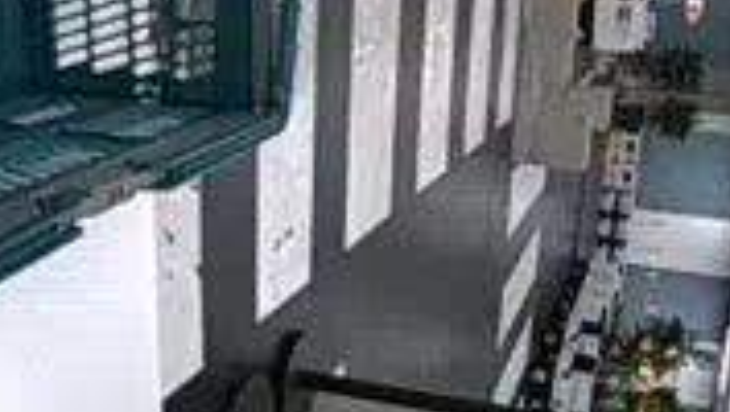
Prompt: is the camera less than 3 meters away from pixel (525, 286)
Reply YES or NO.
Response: NO

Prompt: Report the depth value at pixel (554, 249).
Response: From where the picture was taken, pixel (554, 249) is about 10.11 meters away.

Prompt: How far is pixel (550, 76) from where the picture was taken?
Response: The distance from the camera to pixel (550, 76) is 6.99 meters.

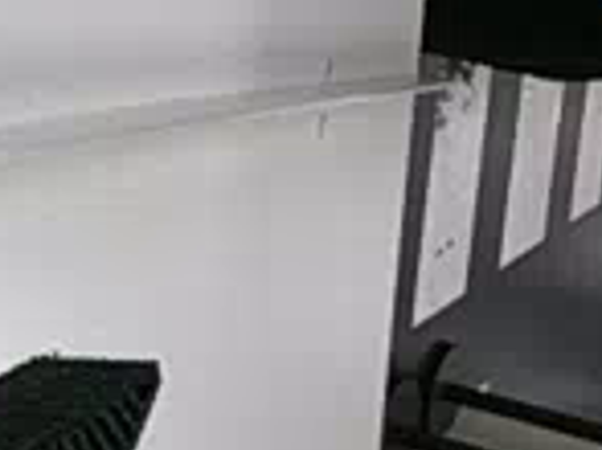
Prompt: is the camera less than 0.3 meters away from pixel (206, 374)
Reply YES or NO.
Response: NO

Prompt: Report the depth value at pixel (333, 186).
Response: From where the picture was taken, pixel (333, 186) is about 0.65 meters away.

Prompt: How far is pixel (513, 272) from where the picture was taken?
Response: The distance from the camera to pixel (513, 272) is 3.52 meters.

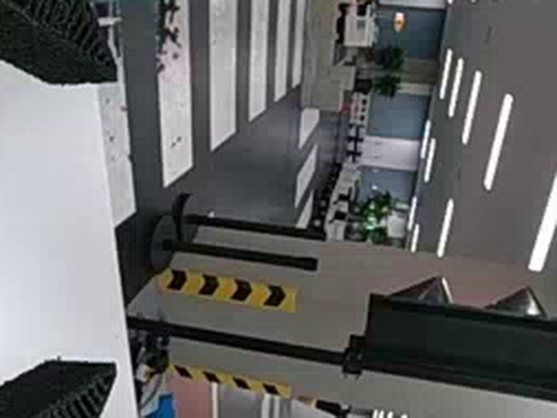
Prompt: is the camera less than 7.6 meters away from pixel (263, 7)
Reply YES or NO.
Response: YES

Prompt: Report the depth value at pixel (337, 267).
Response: From where the picture was taken, pixel (337, 267) is about 2.96 meters away.

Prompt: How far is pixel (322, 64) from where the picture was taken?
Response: The distance from the camera to pixel (322, 64) is 6.94 meters.

